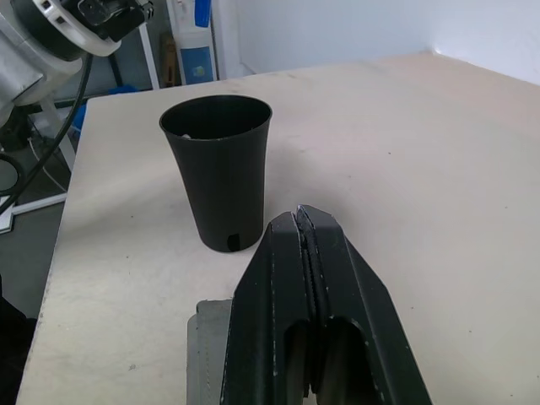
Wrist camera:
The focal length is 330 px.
<question>What's the camera depth reading for the surface at <95, 379>? Tell me briefly.</question>
<answer>21.2 centimeters or so.</answer>
<question>From the camera, how far is the surface at <30, 99>? Tell me briefly.</question>
<answer>24.6 centimeters.</answer>
<question>Distance from camera to the surface at <176, 153>: does it exceed 60 centimeters? Yes or no?</question>
<answer>no</answer>
<question>is the surface at <302, 293> further away than 3 centimeters from cam
Yes or no?</question>
<answer>yes</answer>
<question>What's the depth to the surface at <197, 261>? Tell me briefly.</question>
<answer>Looks like 28.9 centimeters.</answer>
<question>The surface at <32, 389>: less than 10 centimeters from camera? Yes or no?</question>
<answer>no</answer>
